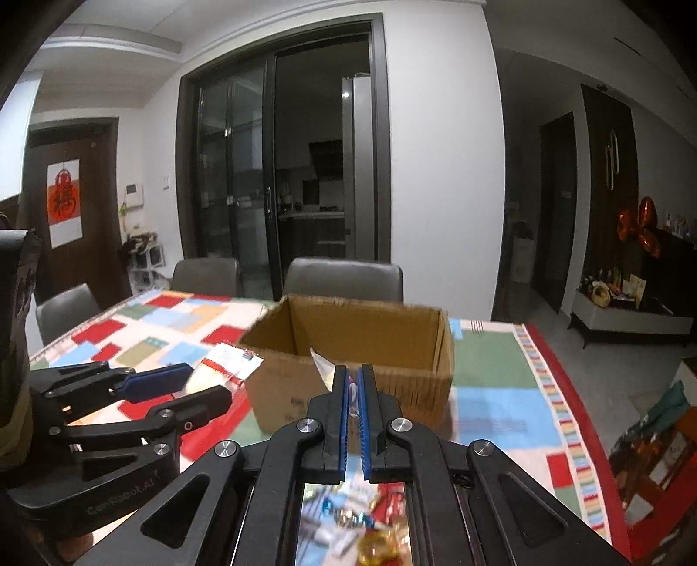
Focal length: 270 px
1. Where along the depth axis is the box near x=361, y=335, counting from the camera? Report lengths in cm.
Roughly 39.0 cm.
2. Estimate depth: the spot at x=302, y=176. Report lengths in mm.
Roughly 3631 mm.
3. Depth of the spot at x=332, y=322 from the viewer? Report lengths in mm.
Roughly 393 mm.
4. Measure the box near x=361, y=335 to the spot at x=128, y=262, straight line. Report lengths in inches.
Roughly 90.7 in.
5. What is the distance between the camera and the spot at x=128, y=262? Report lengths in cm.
Roughly 165.4 cm.
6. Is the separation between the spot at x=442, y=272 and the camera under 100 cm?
No.
